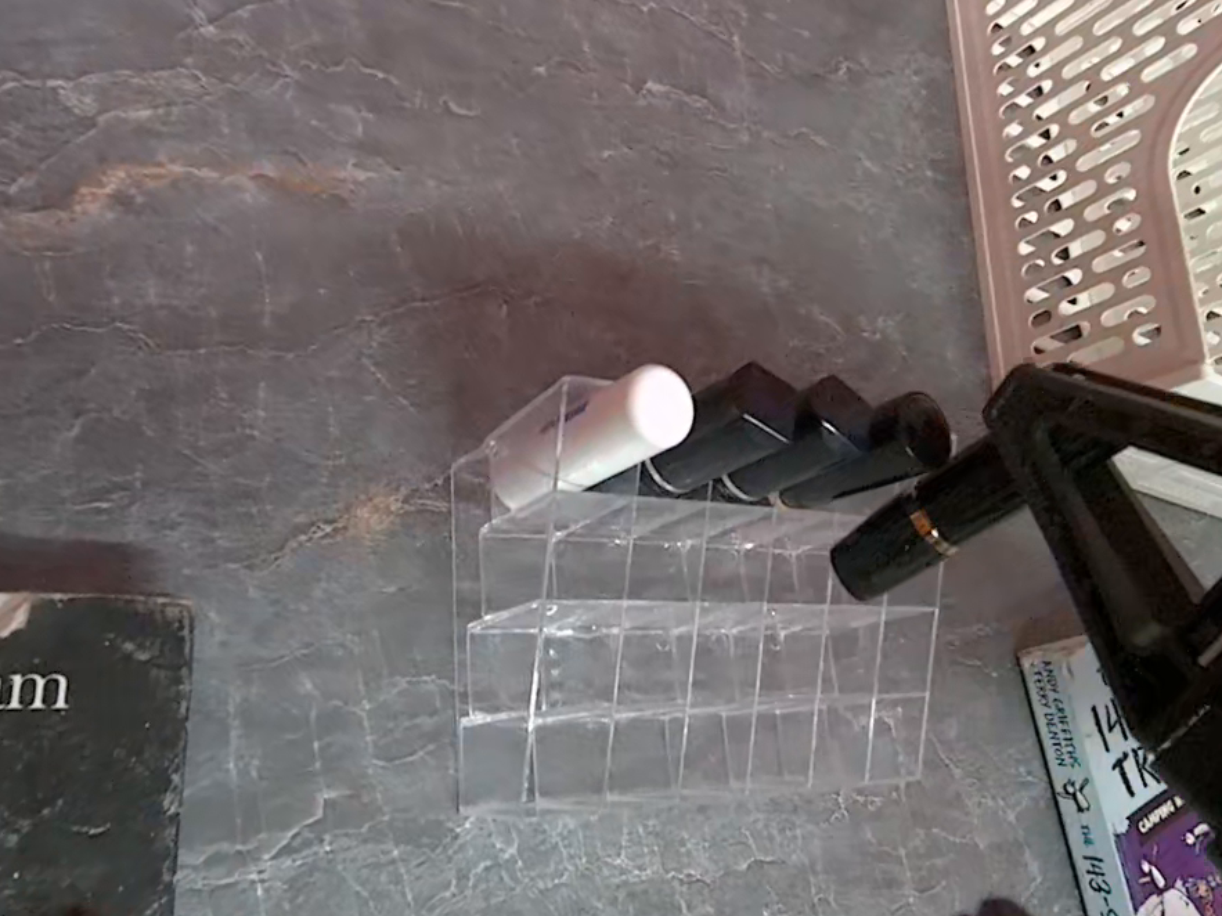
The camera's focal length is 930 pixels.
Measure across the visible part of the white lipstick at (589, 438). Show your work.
Real size ≈ 2.7 cm
Opposite edges: (568, 379), (604, 480)
Size in pixels = √((604 - 568)² + (480 - 379)²) = 107 px
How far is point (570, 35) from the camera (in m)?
0.363
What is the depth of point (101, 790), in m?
0.201
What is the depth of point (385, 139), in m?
0.308
